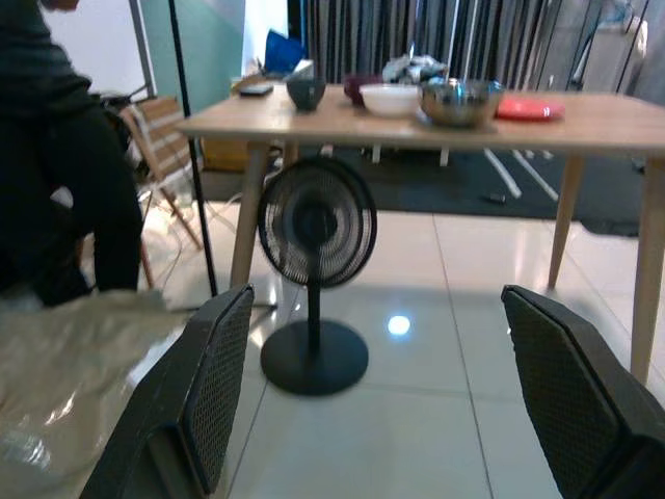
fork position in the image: Can't see any fork.
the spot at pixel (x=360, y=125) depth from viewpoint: 32.2 inches.
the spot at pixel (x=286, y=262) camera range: 37.7 inches.
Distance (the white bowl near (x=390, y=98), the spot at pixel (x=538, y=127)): 12.2 inches.
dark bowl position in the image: (x=306, y=94)
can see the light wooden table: Yes.
